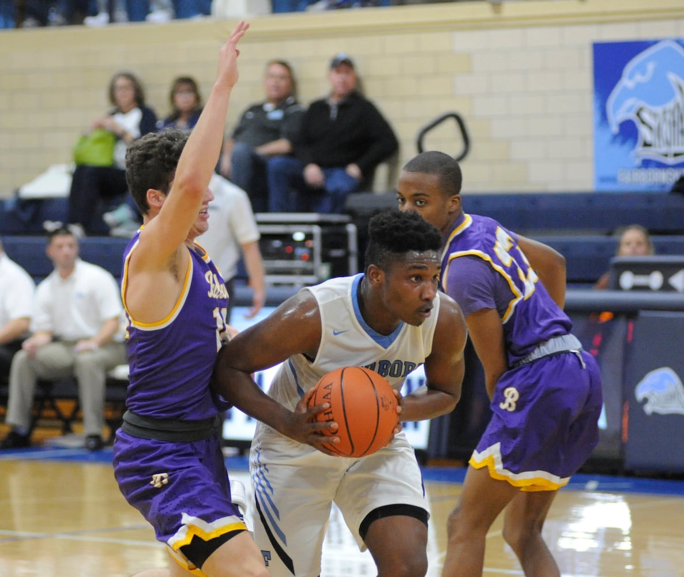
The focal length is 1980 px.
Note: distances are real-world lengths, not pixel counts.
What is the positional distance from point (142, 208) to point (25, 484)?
7.78 meters

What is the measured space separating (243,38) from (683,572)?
1398 cm

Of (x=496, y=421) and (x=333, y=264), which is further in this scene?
(x=333, y=264)

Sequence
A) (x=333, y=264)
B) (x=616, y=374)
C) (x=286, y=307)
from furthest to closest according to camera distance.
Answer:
(x=333, y=264), (x=616, y=374), (x=286, y=307)

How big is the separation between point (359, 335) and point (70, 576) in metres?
3.53

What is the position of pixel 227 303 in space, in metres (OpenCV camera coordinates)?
(-0.37, 0.05, 6.39)

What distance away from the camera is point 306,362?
655 centimetres

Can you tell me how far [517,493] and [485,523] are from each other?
0.23m

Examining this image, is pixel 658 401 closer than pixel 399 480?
No

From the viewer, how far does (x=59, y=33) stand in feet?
80.2

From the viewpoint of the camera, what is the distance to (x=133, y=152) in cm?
606

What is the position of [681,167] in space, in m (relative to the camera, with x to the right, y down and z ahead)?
(3.31, -1.18, 19.30)

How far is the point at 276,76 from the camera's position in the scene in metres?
20.7

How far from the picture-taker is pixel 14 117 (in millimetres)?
24792

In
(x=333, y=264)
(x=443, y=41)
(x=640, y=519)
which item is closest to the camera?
(x=640, y=519)

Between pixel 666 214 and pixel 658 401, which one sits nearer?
pixel 658 401

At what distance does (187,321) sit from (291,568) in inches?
41.6

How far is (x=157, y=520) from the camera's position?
19.4 ft

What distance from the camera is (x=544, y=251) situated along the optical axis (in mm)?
8059

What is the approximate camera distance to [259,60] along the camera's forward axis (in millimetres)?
22668

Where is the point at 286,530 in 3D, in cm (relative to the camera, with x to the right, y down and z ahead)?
(-18, 80, 654)

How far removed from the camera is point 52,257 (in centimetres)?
1681

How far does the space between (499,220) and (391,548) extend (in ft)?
43.5
